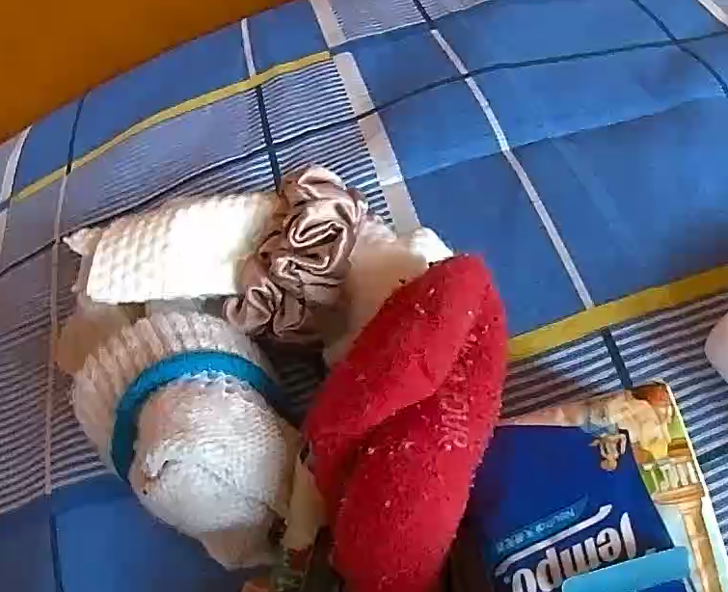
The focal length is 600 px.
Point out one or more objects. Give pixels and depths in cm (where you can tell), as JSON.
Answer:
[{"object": "blue tissue pack", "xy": [599, 562], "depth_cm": 9.9}, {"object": "teal band", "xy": [200, 364]}, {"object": "fuzzy red sock", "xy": [417, 445], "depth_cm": 9.7}]

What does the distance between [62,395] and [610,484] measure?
0.170 meters

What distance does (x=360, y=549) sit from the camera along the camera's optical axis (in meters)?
0.093

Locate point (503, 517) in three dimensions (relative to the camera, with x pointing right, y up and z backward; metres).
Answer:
(0.028, -0.043, -0.109)

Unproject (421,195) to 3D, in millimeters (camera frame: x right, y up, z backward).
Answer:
(18, 33, -189)

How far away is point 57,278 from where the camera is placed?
211mm

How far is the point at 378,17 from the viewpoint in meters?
0.252

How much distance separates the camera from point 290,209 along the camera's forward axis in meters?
0.150

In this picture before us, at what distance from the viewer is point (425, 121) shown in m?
0.207

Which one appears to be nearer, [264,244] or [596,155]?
[264,244]

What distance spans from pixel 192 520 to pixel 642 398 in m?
0.102

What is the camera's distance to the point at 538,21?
0.750 ft

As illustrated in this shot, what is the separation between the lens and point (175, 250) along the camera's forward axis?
0.150 m

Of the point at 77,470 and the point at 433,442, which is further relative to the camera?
the point at 77,470

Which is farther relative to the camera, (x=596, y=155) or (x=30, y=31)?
(x=30, y=31)

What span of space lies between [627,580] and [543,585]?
1.7 cm

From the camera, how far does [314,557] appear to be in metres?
0.099

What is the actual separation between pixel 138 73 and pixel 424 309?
24.7 centimetres
